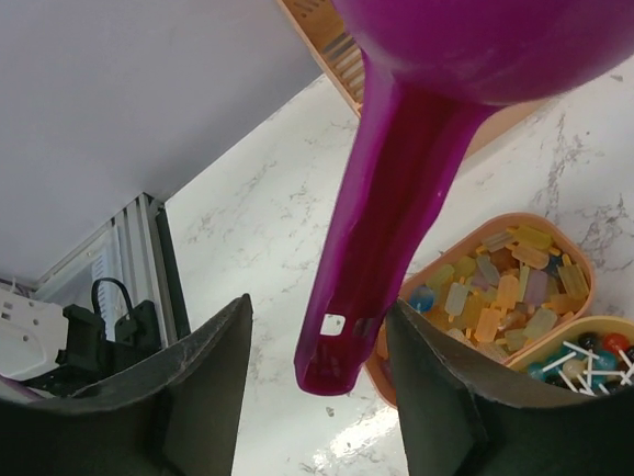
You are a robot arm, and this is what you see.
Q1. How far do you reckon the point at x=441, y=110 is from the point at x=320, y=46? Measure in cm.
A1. 60.6 centimeters

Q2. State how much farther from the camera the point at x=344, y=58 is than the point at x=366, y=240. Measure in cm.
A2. 49.1 centimeters

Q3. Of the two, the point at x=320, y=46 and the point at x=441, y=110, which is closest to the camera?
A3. the point at x=441, y=110

